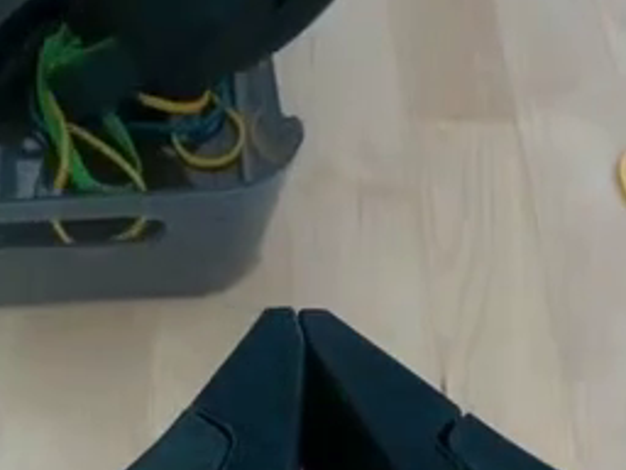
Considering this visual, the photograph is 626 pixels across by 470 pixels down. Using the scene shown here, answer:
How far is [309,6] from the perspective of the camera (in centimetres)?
19.9

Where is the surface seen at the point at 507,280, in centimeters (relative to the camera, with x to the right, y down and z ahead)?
(6.8, 1.6, 29.8)

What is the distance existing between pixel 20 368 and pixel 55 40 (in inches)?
5.05

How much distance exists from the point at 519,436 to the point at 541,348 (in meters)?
0.03

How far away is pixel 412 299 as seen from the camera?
0.29 metres

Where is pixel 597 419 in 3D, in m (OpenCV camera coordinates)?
(0.091, 0.060, 0.276)

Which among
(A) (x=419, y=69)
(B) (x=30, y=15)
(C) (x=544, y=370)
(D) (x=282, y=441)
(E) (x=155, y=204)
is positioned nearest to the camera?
(D) (x=282, y=441)

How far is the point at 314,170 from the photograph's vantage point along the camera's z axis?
311 millimetres

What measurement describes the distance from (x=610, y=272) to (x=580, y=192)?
3.5 cm

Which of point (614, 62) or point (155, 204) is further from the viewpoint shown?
point (614, 62)

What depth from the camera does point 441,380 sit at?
27.6 centimetres

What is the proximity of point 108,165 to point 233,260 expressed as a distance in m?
0.07

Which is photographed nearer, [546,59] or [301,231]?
[301,231]

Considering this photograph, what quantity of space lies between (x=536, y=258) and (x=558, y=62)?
3.89 inches

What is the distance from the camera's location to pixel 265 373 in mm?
84

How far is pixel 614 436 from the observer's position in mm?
274

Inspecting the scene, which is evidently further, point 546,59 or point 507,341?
point 546,59

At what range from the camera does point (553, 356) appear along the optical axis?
28.6cm

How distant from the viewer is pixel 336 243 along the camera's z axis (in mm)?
296

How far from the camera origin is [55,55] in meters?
0.29

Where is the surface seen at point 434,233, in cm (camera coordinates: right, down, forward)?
(4.3, -0.1, 30.3)

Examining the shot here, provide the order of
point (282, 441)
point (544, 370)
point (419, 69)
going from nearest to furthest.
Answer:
point (282, 441), point (544, 370), point (419, 69)

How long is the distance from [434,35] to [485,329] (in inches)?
5.38
